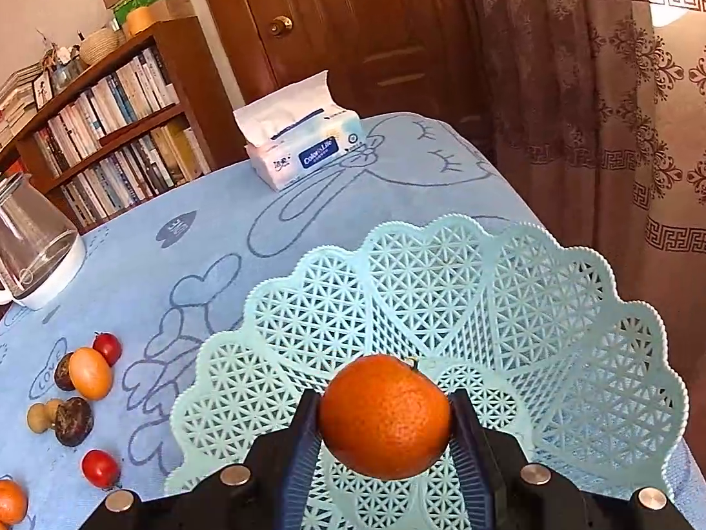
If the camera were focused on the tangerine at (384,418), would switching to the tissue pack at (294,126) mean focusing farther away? yes
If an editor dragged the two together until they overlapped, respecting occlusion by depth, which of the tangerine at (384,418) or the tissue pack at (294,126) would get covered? the tissue pack
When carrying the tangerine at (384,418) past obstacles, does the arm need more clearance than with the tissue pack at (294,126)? no
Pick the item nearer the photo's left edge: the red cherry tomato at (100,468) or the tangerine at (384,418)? the red cherry tomato
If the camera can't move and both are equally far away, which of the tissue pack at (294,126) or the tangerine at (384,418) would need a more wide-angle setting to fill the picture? the tissue pack
